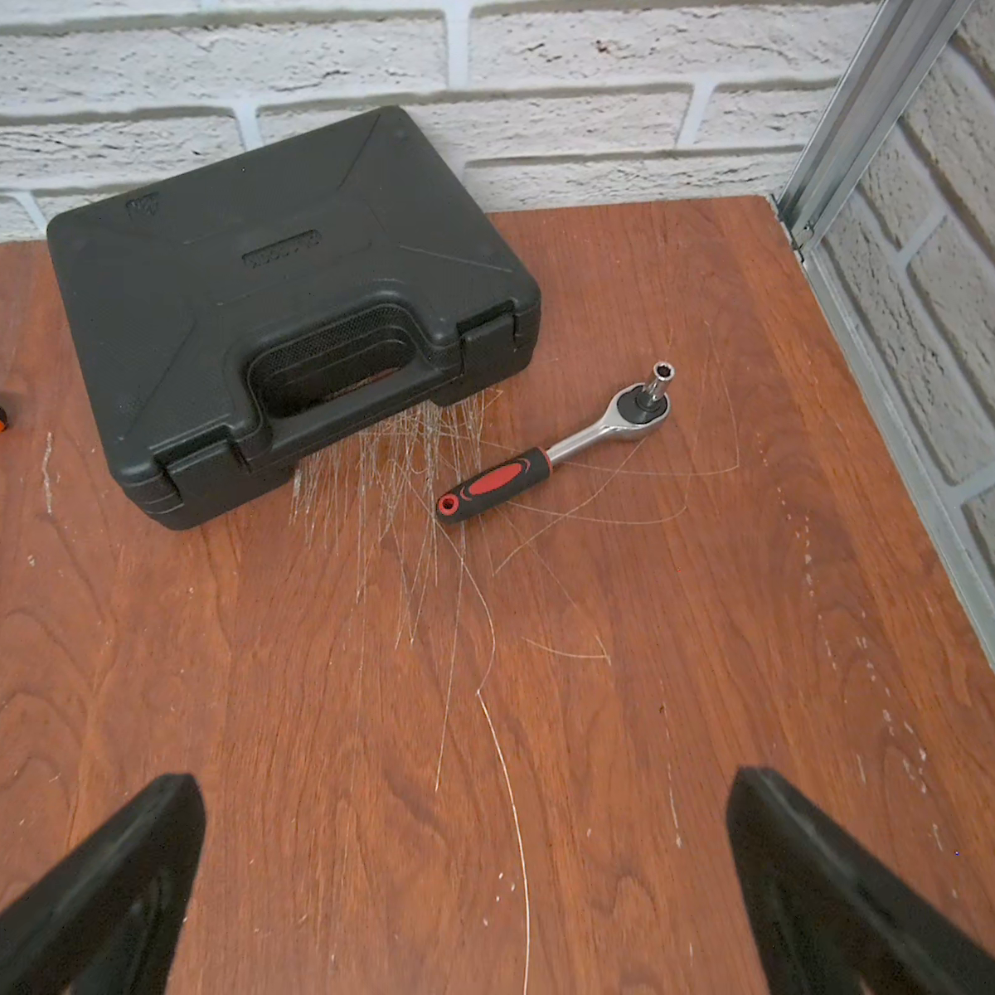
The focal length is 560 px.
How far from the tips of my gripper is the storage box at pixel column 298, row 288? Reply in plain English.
Straight-line range from the fingertips to the storage box at pixel column 298, row 288: 27.7 cm.
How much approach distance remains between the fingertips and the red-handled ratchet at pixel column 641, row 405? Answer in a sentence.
The red-handled ratchet at pixel column 641, row 405 lies ahead of the gripper tips, along the gripper axis, by 25.3 cm.
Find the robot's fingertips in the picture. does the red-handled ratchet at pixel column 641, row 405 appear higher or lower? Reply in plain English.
In the picture, the red-handled ratchet at pixel column 641, row 405 appears higher than the robot's fingertips.
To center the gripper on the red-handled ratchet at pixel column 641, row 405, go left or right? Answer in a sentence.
From the hand's current position, the red-handled ratchet at pixel column 641, row 405 is to the right.
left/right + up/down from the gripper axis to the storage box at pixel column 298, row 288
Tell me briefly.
Go 10.0 cm left and 4.5 cm up.
